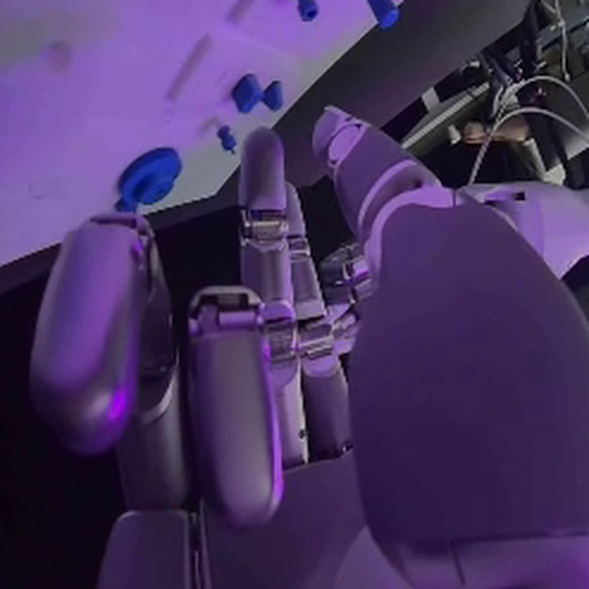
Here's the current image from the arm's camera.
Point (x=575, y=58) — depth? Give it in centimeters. 81.6
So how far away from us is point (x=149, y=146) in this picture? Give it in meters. 0.253
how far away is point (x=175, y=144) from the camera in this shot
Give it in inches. 11.0
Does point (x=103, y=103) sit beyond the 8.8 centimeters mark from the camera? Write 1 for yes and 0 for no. 1
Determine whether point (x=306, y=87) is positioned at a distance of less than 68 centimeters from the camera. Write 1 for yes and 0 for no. 1
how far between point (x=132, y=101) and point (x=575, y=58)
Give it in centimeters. 152.9
